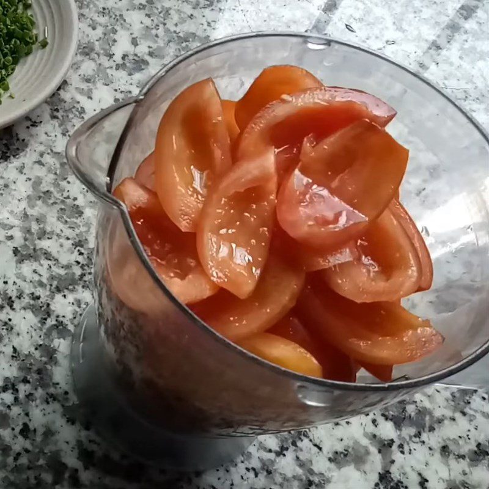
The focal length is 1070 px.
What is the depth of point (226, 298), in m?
0.414
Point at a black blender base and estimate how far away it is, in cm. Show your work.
Pixel: (128, 420)
Endpoints: (71, 359), (212, 467)
Apparent size = √((212 - 71)² + (467 - 359)²) = 178 px
Actual size ≈ 8.2 cm
Distance from the camera = focal length · actual size / apparent size = 1070 · 8.2 / 178 = 49.3 cm
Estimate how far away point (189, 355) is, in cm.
39.2
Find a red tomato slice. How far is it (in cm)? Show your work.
Pixel: (308, 121)
Endpoints: (238, 144), (379, 99)
Apparent size = √((379 - 238)² + (144 - 99)²) = 148 px
Actual size ≈ 6.1 cm
Distance from the camera = focal length · actual size / apparent size = 1070 · 6.1 / 148 = 44.1 cm
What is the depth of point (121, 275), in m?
0.404
